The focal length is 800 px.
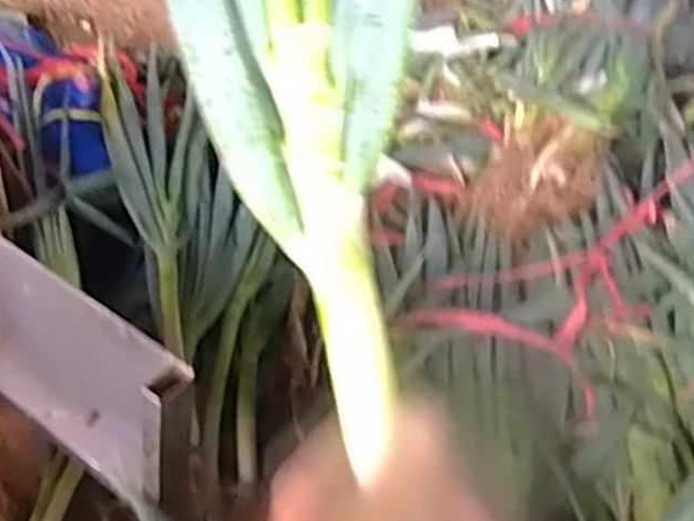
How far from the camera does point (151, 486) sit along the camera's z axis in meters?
0.692

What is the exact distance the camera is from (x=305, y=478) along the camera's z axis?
0.336 m

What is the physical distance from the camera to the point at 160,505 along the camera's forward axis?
694mm

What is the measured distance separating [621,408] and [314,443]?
737mm

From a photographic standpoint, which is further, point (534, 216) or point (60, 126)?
point (534, 216)

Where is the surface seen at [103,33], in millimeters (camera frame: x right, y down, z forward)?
(-298, -278, 966)

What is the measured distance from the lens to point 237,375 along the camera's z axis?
1.007m

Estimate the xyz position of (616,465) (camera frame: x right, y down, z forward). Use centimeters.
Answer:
(31.1, 23.6, 93.7)

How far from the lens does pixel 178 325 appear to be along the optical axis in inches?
40.27

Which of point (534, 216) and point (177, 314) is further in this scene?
point (534, 216)

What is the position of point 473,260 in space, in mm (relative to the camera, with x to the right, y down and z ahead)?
(182, 0, 1159)

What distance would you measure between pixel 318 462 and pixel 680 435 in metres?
0.701

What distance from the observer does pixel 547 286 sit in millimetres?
1121

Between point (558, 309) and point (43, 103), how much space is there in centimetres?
72.0

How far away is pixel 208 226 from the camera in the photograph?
105.0 centimetres

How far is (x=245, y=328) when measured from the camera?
40.21 inches

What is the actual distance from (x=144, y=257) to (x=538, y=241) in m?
0.543

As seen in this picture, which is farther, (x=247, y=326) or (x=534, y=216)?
(x=534, y=216)

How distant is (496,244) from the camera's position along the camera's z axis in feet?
3.780

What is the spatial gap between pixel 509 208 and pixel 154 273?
0.505 m

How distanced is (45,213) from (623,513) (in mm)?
806
